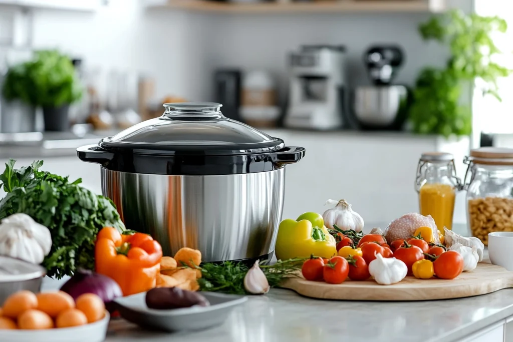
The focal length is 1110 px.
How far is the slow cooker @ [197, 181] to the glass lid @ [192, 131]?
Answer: 9 cm
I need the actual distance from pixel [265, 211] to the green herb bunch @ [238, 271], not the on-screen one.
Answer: 13 cm
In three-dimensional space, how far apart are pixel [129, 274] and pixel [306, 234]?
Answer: 33 cm
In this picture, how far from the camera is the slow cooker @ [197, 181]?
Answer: 166 cm
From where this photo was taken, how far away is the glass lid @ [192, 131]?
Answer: 170 cm
